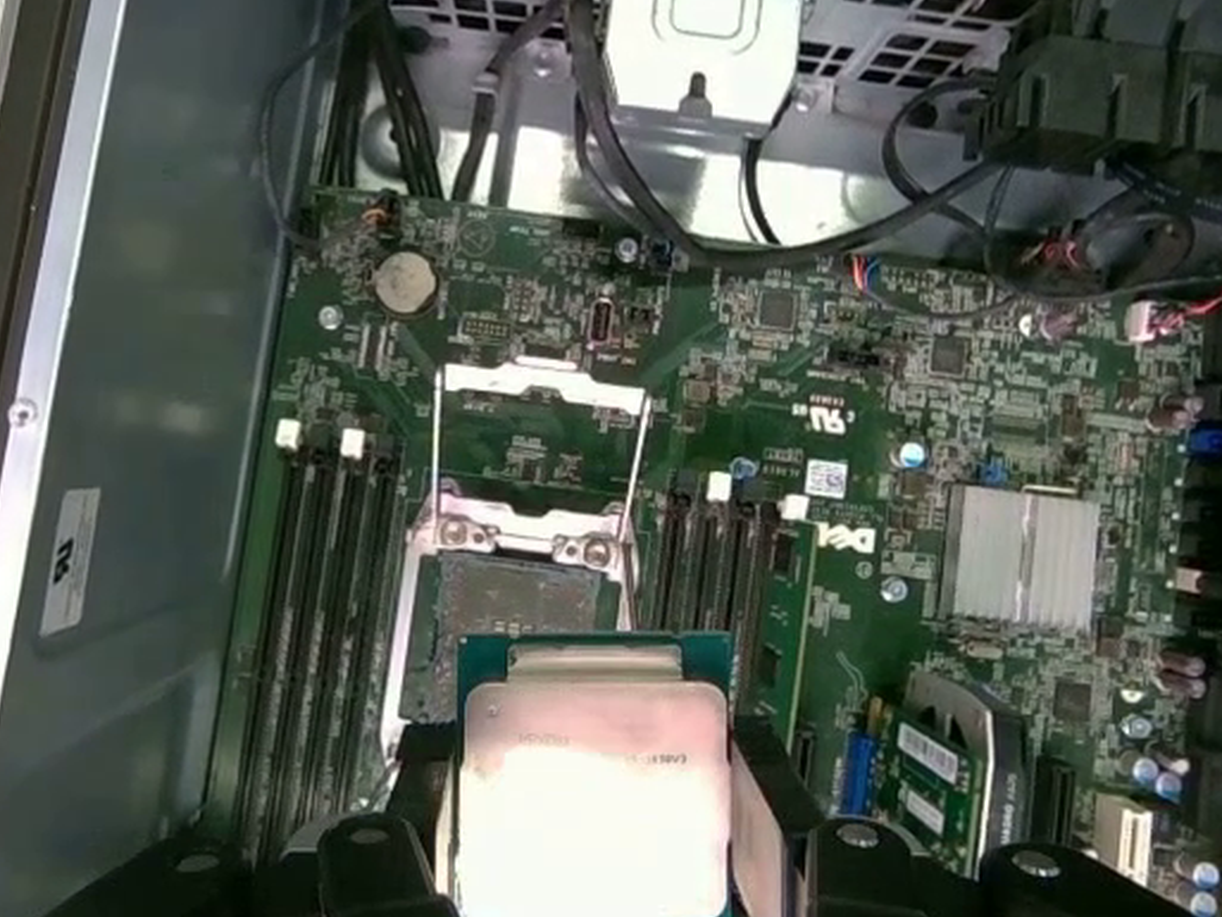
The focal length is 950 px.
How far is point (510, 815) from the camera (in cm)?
14.6
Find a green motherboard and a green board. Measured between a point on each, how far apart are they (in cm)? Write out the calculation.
Green motherboard: at (799, 456), depth ≈ 30.9 cm
Green board: at (784, 372), depth ≈ 31.1 cm
Gap across the image ≈ 2.8 cm
Depth gap = 31.1 - 30.9 = 0.2 cm
Total distance = sqrt(gap across the image^2 + depth gap^2) = sqrt(2.8^2 + 0.2^2) = 2.8 cm
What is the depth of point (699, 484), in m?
0.304
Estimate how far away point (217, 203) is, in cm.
24.7
